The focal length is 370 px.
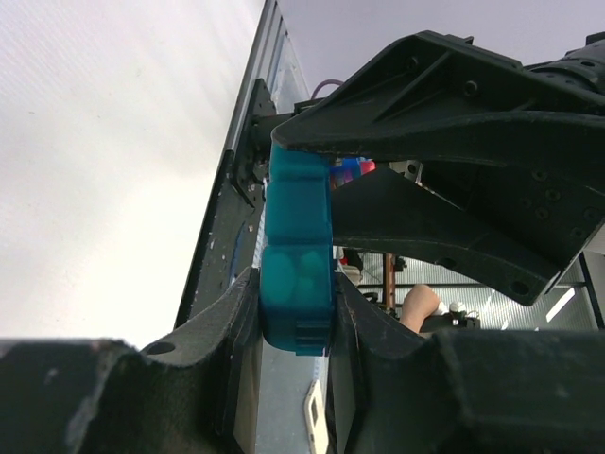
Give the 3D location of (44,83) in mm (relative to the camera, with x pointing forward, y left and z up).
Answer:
(232, 163, 92)

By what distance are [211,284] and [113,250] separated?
143 mm

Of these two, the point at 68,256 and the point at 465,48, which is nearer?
the point at 465,48

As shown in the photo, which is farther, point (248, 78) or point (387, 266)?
point (387, 266)

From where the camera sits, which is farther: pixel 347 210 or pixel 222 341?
pixel 347 210

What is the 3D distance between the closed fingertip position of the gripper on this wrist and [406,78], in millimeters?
98

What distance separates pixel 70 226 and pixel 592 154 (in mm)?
278

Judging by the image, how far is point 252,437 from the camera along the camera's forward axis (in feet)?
0.339

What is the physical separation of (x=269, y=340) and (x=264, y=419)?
45.7cm

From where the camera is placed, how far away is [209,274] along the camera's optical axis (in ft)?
1.333

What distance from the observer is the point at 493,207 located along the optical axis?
0.170 m

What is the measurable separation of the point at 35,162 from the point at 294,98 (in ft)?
1.878

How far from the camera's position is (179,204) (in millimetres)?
361

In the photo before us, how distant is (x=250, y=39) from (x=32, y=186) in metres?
0.423

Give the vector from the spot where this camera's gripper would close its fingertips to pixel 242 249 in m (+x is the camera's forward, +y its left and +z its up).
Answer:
(0.330, 0.075, -0.008)

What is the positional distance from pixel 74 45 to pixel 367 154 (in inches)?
9.34

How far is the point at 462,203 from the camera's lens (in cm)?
18.7

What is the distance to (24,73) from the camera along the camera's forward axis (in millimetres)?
219

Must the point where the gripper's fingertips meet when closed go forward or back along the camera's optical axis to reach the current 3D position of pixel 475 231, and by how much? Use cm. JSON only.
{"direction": "forward", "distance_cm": 2.1}

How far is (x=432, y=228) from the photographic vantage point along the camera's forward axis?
0.562ft

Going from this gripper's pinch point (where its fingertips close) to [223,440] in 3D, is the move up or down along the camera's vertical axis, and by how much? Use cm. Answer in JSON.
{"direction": "down", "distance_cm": 2.5}

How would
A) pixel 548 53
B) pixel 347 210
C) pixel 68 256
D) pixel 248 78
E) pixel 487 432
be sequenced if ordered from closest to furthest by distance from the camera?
pixel 487 432
pixel 347 210
pixel 68 256
pixel 248 78
pixel 548 53

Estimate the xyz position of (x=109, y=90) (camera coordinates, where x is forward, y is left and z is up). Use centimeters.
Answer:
(28.1, 14.9, 10.6)

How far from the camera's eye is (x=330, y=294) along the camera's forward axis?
0.111m

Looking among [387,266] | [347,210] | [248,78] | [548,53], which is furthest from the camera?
[387,266]

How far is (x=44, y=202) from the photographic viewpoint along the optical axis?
0.227m

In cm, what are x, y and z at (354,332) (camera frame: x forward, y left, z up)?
(8.2, -1.1, -2.3)
